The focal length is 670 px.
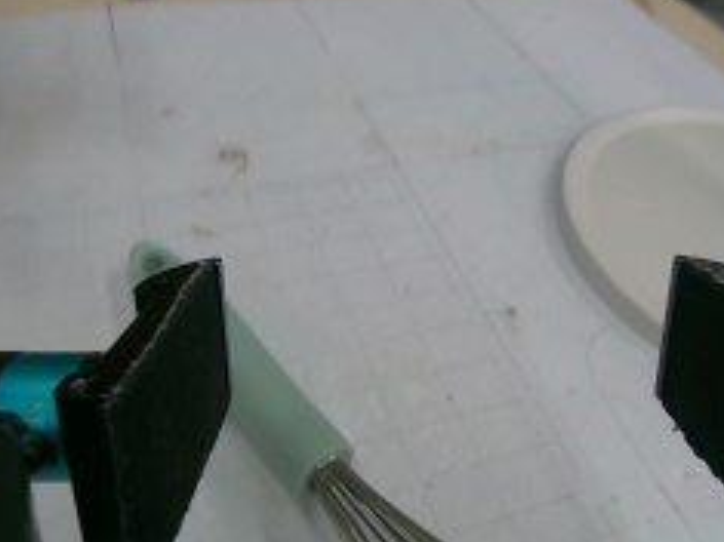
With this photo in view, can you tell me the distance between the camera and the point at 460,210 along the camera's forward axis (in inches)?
12.67

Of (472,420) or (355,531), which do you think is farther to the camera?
(472,420)

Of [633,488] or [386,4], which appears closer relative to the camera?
[633,488]

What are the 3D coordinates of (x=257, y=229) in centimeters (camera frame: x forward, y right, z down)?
(30.1, -4.7, -1.9)

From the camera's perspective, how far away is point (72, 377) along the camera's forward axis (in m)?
0.070

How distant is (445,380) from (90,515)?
0.641ft

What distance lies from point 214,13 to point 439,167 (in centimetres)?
20.9

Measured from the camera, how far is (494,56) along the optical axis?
0.435 metres

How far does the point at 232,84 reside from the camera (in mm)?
386

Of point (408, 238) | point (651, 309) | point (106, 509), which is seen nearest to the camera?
point (106, 509)

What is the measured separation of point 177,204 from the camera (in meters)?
0.309

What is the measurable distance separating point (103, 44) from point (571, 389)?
0.337m

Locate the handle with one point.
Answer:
(272, 383)

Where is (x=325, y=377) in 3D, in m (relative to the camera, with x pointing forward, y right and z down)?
(0.248, -0.013, 0.039)

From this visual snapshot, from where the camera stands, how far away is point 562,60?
0.441 metres

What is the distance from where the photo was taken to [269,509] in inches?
8.29

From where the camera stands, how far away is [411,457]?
0.228m

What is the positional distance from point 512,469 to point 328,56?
286 millimetres
